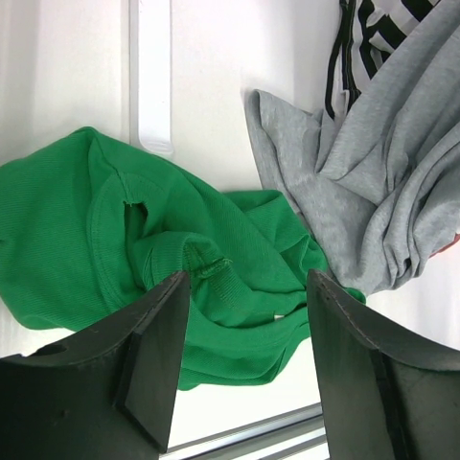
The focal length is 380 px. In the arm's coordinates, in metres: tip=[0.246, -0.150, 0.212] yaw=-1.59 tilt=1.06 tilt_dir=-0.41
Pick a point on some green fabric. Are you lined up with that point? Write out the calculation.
Green fabric: at (84, 222)
Where the gripper would land if lowered straight down: (136, 269)
Offset right in the picture ≈ -0.033 m
Offset up in the picture ≈ 0.033 m
Picture right, in the arm's axes = (cos(yaw), sin(yaw)) = (cos(-1.59), sin(-1.59)) = (-0.019, -1.000)
Picture up, in the arm's axes = (-sin(yaw), cos(yaw)) = (1.000, -0.019)
Move = offset right * picture right + offset up * picture up = -0.033 * (-0.019, -1.000) + 0.033 * (1.000, -0.019) = (0.034, 0.032) m
Target = tip + move = (0.246, -0.150) + (0.034, 0.032) = (0.280, -0.118) m
Length of the move = sqrt(0.034^2 + 0.032^2) = 0.047 m
Lined up (within 0.02 m)? 0.047 >= 0.02, so no
